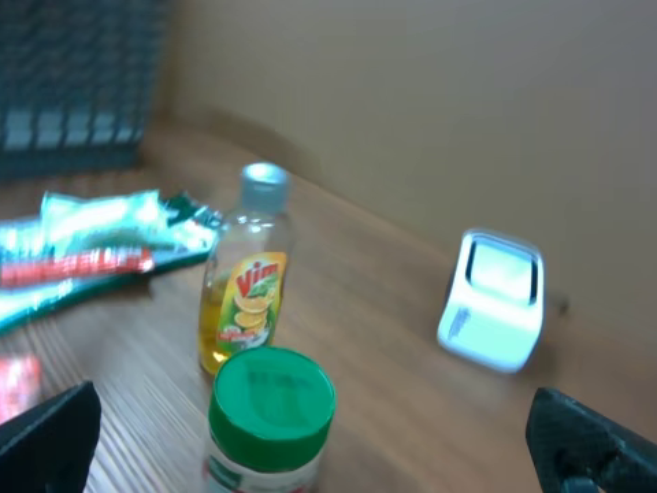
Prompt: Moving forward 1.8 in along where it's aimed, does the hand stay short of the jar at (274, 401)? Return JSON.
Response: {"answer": true}

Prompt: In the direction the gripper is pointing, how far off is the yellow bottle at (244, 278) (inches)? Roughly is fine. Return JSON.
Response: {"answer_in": 8}

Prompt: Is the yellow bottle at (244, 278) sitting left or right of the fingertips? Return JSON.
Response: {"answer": "left"}

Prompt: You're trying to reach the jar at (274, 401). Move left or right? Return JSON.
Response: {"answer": "left"}

